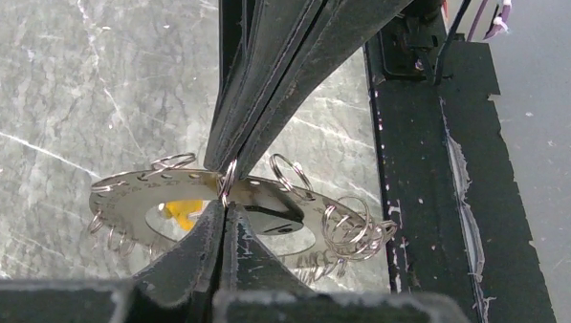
- range offset the spot at pixel column 518, row 121 behind the spot at pixel column 266, row 96 (mm): 294
- camera range to the spot at pixel column 66, row 11 (mm): 445
- depth at the spot at pixel column 53, row 112 (mm): 386
- true distance the spot at pixel column 53, row 112 to the spot at pixel column 266, row 96 (mm): 352
- point-to-point distance the spot at pixel column 201, row 114–the spot at pixel column 518, row 121 (mm): 302
- the spot at pixel column 222, row 249 z distance from camera (mm): 98
- d(the spot at pixel column 222, row 249, the spot at pixel column 525, row 95) (mm): 419
- the spot at pixel column 525, row 95 depth from viewpoint (mm): 424
